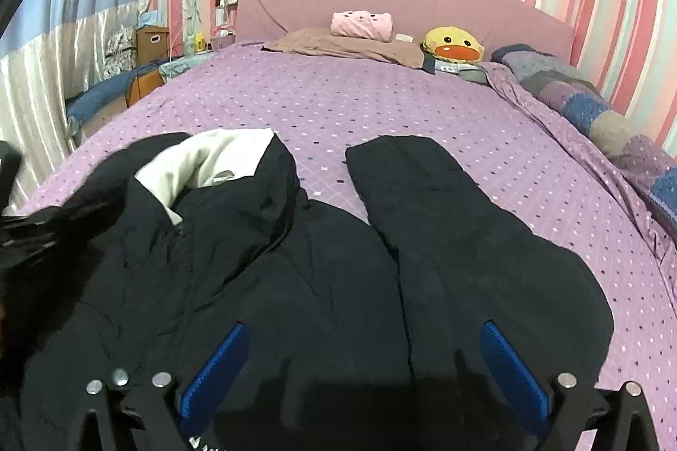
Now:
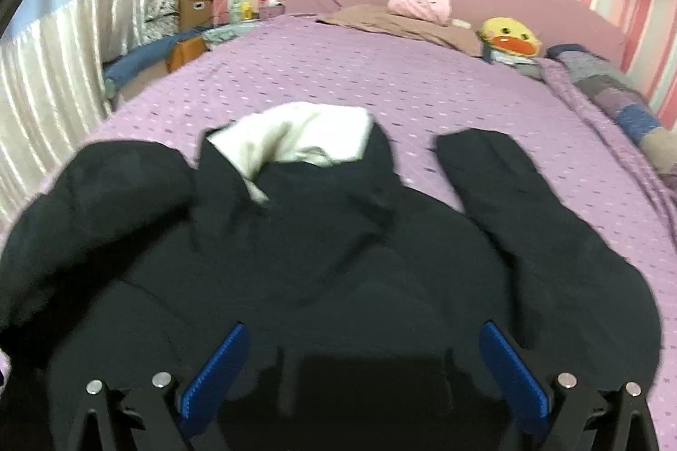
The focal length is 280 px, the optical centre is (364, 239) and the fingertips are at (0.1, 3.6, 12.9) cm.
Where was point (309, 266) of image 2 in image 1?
[207, 276]
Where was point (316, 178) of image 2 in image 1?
[214, 197]
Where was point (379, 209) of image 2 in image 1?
[267, 220]
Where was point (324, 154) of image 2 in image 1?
[235, 176]
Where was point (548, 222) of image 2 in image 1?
[462, 216]
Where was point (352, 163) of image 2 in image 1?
[244, 179]
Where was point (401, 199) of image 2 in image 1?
[300, 211]
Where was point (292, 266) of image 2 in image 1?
[194, 277]
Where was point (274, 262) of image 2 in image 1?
[181, 275]
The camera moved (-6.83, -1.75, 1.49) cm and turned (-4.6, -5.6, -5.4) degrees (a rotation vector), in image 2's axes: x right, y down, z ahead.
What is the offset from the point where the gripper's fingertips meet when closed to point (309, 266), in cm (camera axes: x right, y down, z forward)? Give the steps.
In image 1: (207, 276)
Lens distortion: too large to triangulate
Estimated depth ≈ 19.6 cm
Right of the camera = (x - centre x) · depth / focal length = (309 - 364) · 19.6 / 280 = -3.9 cm
Down from the camera = (y - centre y) · depth / focal length = (266 - 239) · 19.6 / 280 = 1.9 cm
From the fingertips = (right, down, depth) - fingertips = (-3.9, 1.9, 19.6) - (0.1, 3.6, 12.9) = (-4.0, -1.7, 6.7) cm
If I closed now, would that point be between the fingertips? no
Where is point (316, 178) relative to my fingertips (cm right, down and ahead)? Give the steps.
In image 1: (214, 197)
Lens distortion: too large to triangulate
Estimated depth ≈ 21.0 cm
Right of the camera ≈ -3.7 cm
Down from the camera ≈ -4.7 cm
From the fingertips = (right, down, depth) - fingertips = (-3.7, -4.7, 21.0) - (0.1, 3.6, 12.9) = (-3.8, -8.3, 8.1) cm
If I closed now, would that point be between the fingertips? no
